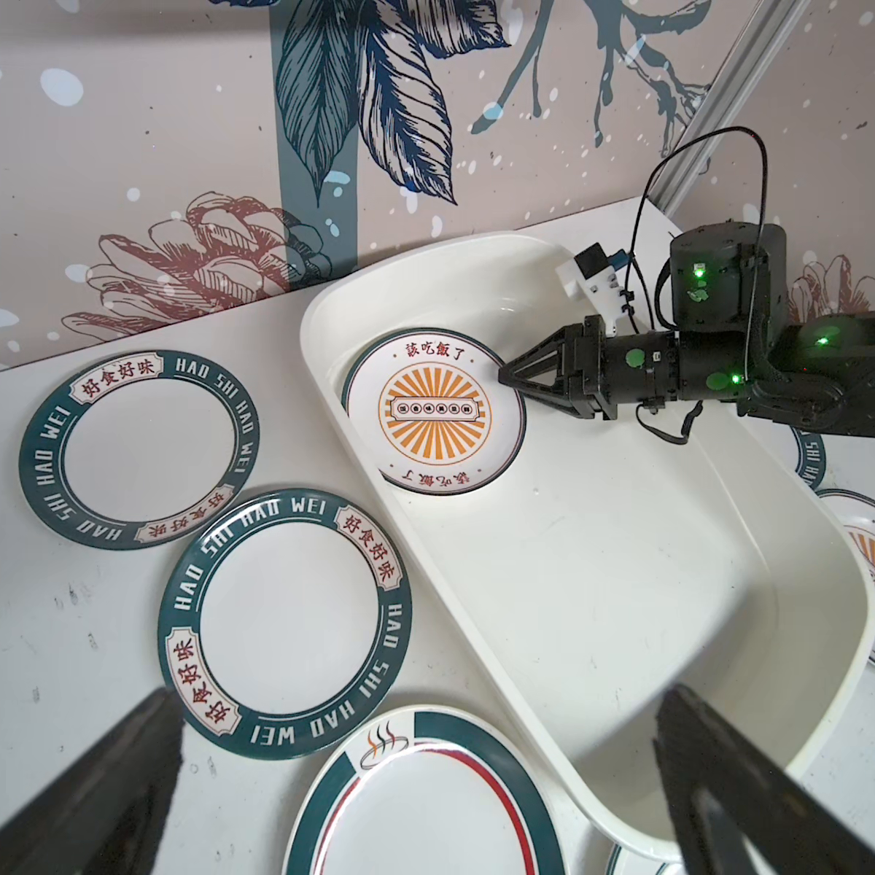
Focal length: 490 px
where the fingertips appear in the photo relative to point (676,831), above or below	above
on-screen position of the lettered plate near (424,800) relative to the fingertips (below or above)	below
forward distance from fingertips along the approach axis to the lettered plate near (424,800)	4.9 inches
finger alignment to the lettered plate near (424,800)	right 0.2 inches; down 10.5 inches
